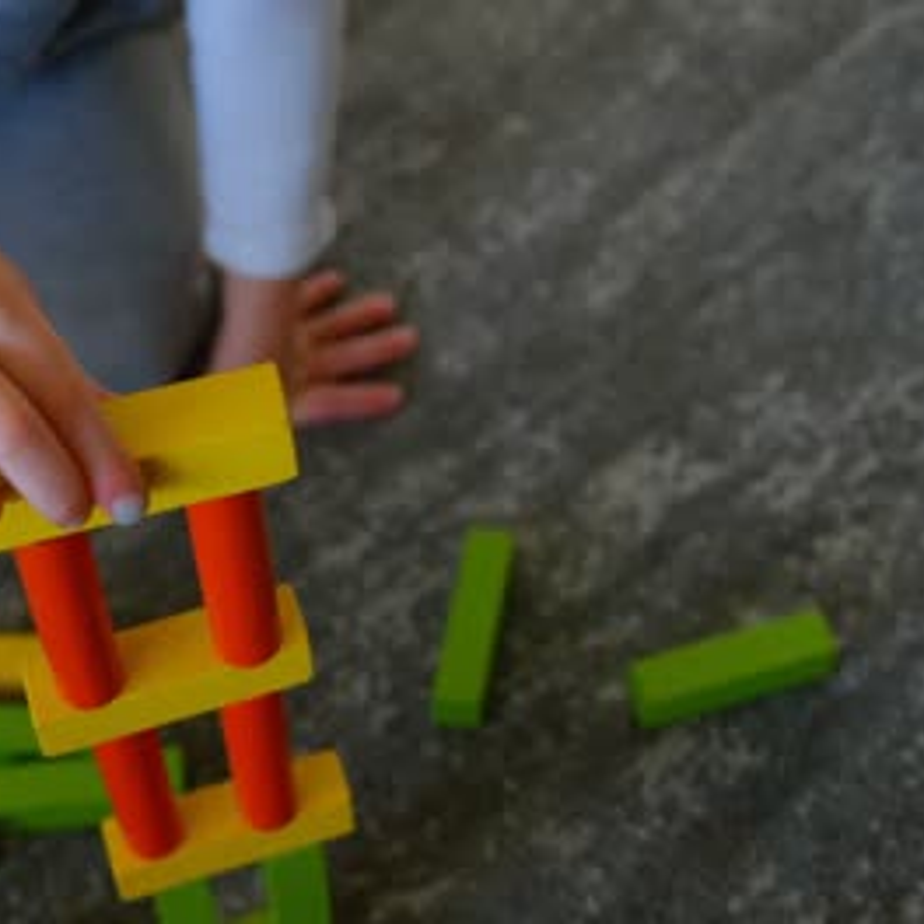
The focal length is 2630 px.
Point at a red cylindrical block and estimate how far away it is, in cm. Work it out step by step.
Position in the image: (236, 579)
Endpoints: (222, 498), (250, 666)
Span in pixels = √((250 − 222)² + (666 − 498)²) = 170 px
Actual span ≈ 4.2 cm
Distance = focal length × actual span ÷ span in pixels = 2630 × 4.2 ÷ 170 = 65.0 cm
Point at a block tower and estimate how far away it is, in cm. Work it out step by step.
Position in the image: (180, 652)
Endpoints: (173, 386), (194, 883)
Span in pixels = √((194 − 173)² + (883 − 386)²) = 497 px
Actual span ≈ 12.9 cm
Distance = focal length × actual span ÷ span in pixels = 2630 × 12.9 ÷ 497 = 68.3 cm
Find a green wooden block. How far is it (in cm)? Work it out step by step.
Position in the image: (733, 670)
Endpoints: (631, 698), (834, 635)
Span in pixels = √((834 − 631)² + (698 − 635)²) = 213 px
Actual span ≈ 7.0 cm
Distance = focal length × actual span ÷ span in pixels = 2630 × 7.0 ÷ 213 = 86.4 cm
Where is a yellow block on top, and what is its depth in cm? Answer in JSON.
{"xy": [176, 449], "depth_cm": 61.7}
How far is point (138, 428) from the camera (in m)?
0.625
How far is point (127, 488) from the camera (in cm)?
61.1
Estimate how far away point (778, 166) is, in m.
1.027
